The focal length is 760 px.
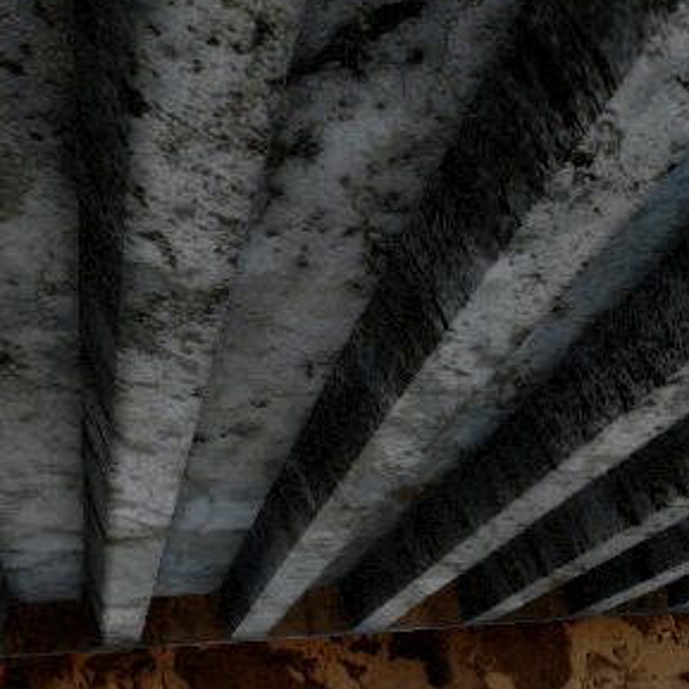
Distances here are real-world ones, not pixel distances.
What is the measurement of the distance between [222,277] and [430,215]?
0.37 m

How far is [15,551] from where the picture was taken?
2209 millimetres

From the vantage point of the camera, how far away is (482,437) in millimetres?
2063

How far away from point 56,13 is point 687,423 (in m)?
1.85

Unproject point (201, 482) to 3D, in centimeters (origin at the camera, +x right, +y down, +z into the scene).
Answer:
(-39, 38, 201)

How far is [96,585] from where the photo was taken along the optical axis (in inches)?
88.9

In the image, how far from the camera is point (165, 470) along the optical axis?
154 centimetres

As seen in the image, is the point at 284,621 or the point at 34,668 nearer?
the point at 34,668

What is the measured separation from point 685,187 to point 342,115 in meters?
0.61

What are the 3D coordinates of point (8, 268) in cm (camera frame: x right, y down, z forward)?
(-54, -12, 122)

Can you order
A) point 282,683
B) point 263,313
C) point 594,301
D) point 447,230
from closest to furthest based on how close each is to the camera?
point 447,230 < point 263,313 < point 594,301 < point 282,683

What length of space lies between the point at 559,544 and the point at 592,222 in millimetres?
1795

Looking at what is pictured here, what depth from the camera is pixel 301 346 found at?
156 centimetres

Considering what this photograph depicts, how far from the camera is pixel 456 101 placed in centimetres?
114

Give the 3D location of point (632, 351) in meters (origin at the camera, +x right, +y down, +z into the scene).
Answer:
(0.56, 0.03, 1.63)

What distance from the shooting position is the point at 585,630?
138 inches

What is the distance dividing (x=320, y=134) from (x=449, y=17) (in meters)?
0.21

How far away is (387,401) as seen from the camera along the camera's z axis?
4.90ft

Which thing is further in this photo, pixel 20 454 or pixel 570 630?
pixel 570 630

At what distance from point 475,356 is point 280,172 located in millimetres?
464

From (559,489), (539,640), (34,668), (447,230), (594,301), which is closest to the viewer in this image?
(447,230)

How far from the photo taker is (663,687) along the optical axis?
3.47 metres

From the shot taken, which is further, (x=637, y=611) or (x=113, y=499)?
(x=637, y=611)
